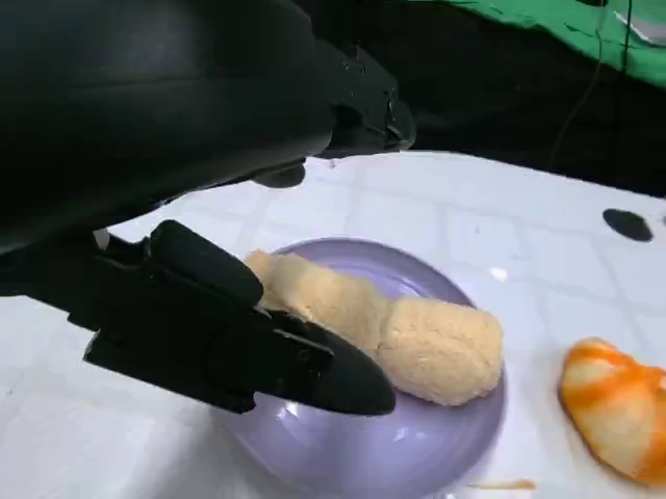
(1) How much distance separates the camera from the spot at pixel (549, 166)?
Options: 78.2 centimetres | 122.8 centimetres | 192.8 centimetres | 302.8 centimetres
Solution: 78.2 centimetres
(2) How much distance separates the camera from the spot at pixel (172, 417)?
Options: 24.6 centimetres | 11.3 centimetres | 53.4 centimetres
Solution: 24.6 centimetres
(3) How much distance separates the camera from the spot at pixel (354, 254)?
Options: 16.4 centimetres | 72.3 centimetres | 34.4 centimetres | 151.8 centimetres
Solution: 34.4 centimetres
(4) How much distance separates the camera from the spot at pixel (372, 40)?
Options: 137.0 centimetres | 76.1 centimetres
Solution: 76.1 centimetres
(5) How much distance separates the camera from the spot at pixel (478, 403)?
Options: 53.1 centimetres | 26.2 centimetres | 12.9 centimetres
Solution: 26.2 centimetres
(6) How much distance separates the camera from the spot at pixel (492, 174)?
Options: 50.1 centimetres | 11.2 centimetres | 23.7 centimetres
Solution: 50.1 centimetres
